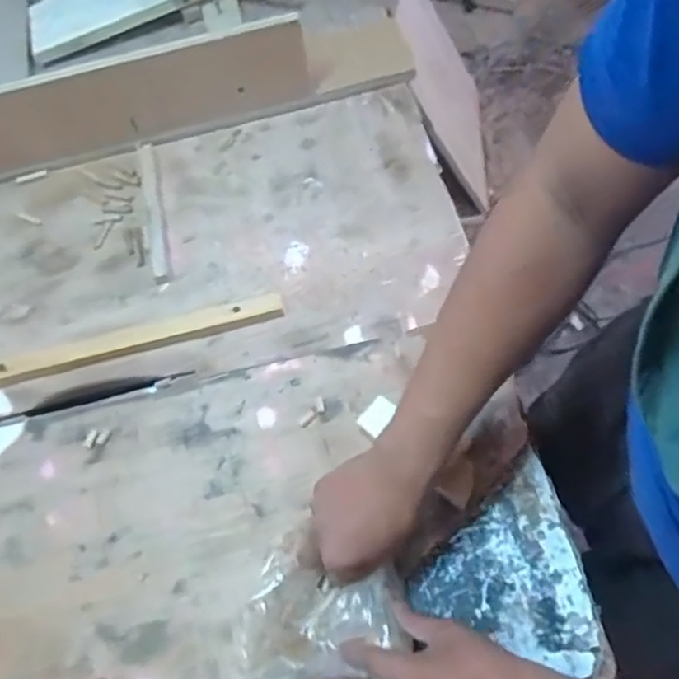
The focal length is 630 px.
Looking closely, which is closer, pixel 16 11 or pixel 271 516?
pixel 271 516

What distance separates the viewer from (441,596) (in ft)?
1.84

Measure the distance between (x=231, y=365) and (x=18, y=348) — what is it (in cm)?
25.1

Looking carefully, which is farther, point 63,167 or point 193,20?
point 193,20

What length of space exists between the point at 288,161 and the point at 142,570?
0.51 m

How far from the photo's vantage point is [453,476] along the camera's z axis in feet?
1.91

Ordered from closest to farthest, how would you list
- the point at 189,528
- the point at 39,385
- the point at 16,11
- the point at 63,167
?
the point at 189,528 → the point at 39,385 → the point at 63,167 → the point at 16,11

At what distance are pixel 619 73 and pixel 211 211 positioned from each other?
22.53 inches

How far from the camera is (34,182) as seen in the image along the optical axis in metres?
0.81

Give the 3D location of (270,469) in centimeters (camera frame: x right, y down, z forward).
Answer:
(-6.9, 13.1, 63.4)

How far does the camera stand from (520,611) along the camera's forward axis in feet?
1.80

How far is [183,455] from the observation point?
0.65 meters

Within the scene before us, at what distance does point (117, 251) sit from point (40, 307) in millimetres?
109

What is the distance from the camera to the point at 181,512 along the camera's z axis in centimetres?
61.9

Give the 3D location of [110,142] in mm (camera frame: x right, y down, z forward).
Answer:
(-300, -259, 837)

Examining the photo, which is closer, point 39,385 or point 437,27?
point 39,385

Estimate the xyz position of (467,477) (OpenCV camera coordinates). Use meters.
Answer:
(0.120, 0.130, 0.585)

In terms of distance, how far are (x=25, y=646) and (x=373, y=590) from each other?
0.32 meters

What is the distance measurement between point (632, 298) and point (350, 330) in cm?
35.3

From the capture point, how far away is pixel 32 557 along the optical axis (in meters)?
0.61

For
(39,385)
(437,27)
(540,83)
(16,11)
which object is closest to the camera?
(39,385)

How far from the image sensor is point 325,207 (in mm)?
782

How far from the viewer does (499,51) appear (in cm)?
186.6
